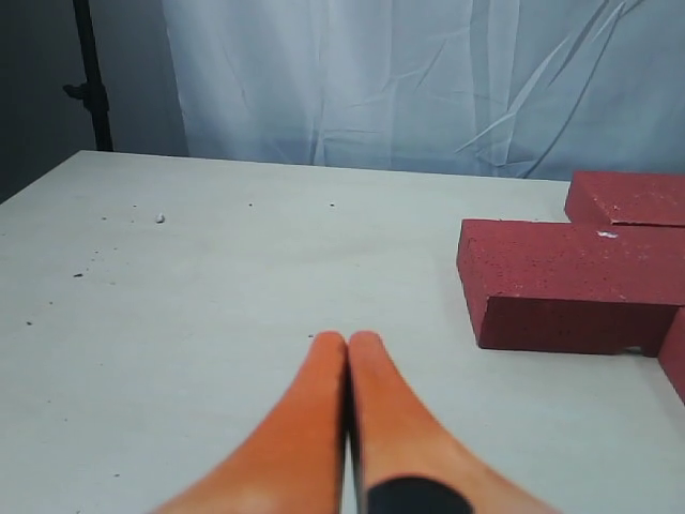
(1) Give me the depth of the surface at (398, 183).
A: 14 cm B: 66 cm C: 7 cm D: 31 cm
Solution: B
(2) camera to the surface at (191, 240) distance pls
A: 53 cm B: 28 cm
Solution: A
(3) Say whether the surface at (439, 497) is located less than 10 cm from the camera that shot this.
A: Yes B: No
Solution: A
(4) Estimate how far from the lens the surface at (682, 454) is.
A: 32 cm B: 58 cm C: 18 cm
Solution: A
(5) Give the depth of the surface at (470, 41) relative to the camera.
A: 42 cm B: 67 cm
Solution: B
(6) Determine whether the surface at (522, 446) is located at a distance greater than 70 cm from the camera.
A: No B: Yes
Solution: A
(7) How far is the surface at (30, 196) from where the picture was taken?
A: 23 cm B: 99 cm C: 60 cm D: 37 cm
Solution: C
